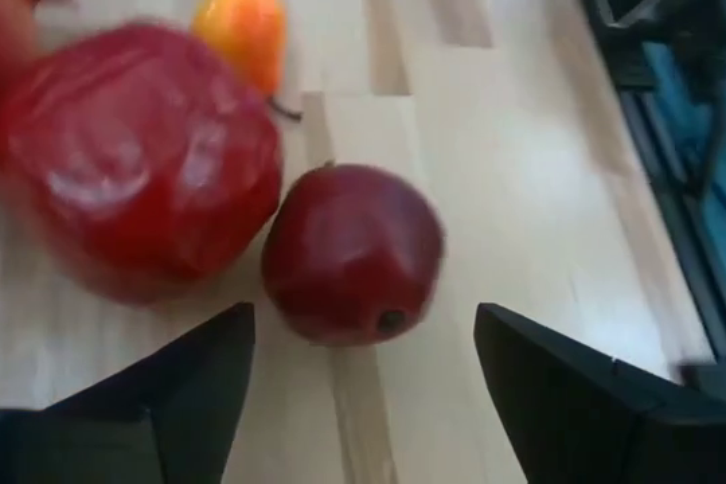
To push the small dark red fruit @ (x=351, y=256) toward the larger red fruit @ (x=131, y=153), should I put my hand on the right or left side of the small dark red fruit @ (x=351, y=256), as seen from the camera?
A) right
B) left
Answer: A) right
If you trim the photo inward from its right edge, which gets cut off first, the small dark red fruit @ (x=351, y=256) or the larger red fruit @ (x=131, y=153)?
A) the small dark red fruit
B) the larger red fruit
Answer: A) the small dark red fruit
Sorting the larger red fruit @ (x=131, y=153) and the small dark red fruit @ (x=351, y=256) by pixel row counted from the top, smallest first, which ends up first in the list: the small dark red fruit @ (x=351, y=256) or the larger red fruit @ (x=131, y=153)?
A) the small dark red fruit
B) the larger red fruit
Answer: B) the larger red fruit
